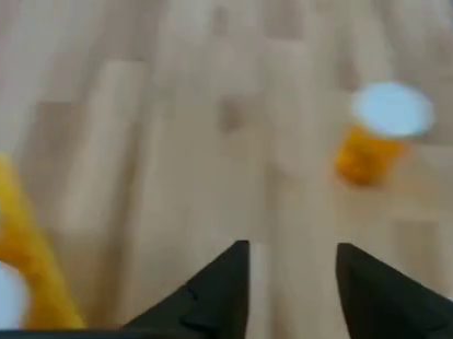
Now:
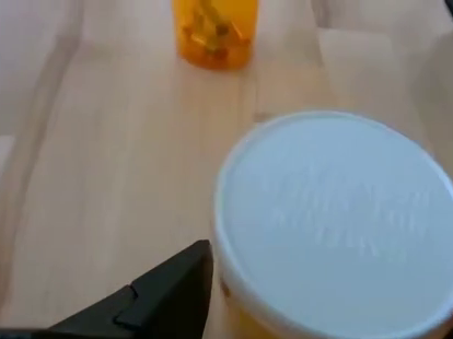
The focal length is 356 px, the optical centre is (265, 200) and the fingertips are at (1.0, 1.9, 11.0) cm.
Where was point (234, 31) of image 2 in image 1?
[381, 164]
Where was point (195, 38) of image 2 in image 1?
[357, 169]
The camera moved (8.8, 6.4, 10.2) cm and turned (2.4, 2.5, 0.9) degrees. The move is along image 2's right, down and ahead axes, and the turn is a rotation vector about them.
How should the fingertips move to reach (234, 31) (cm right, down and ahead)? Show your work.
In image 1: (381, 164)
Lens distortion: small
Without the rotation = (381, 164) rotated by (-2.4, -2.5, -0.9) degrees = (363, 178)
Disparity in y = 178 − 31 = 147 px
Pixels from centre = 178 − 200 = -22 px
Depth = (focal length × move down − pixels from centre × move ahead) / disparity = (356 × 6.4 − (-22) × 10.2) / 147 = (2278.4 − (-224.4)) / 147 = 2502.8 / 147 = 17.0 cm
Right of the camera = (x − centre x) × depth / focal length = (234 − 265) × 17.0 / 356 = -1.5 cm
Down from the camera = (y − centre y) × depth / focal length = (31 − 200) × 17.0 / 356 = -8.1 cm
Offset = (right, down, depth) − fingertips = (-1.5, -8.1, 17.0) − (1.0, 1.9, 11.0) = (-2.5, -10.0, 6.0) cm
Between the fingers? no
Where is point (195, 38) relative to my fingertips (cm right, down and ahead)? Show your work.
In image 1: (357, 169)
Lens distortion: small
Without the rotation = (357, 169) rotated by (-2.4, -2.5, -0.9) degrees = (340, 183)
Disparity in x = 340 − 195 = 145 px
Pixels from centre = 340 − 265 = 75 px
Depth = (focal length × move right − pixels from centre × move ahead) / disparity = (356 × 8.8 − 75 × 10.2) / 145 = (3132.8 − 765) / 145 = 2367.8 / 145 = 16.3 cm
Right of the camera = (x − centre x) × depth / focal length = (195 − 265) × 16.3 / 356 = -3.2 cm
Down from the camera = (y − centre y) × depth / focal length = (38 − 200) × 16.3 / 356 = -7.4 cm
Offset = (right, down, depth) − fingertips = (-3.2, -7.4, 16.3) − (1.0, 1.9, 11.0) = (-4.2, -9.3, 5.3) cm
Between the fingers? no
